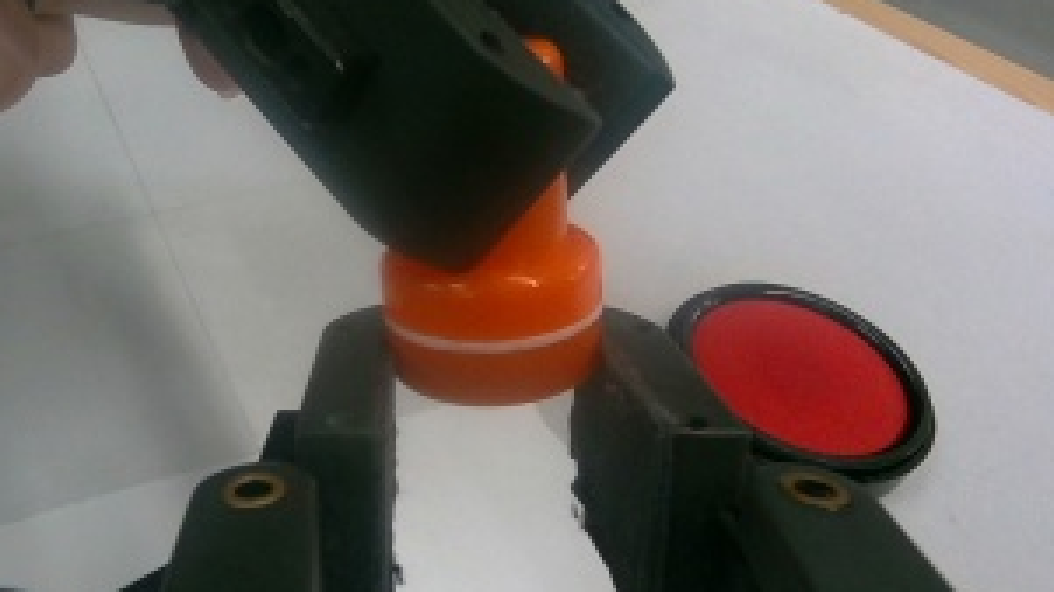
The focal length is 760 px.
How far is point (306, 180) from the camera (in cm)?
26.5
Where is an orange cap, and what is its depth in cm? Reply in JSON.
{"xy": [495, 324], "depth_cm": 9.1}
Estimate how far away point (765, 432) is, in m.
0.183
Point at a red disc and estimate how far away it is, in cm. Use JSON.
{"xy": [793, 369], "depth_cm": 20.0}
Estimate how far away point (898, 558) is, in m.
0.061
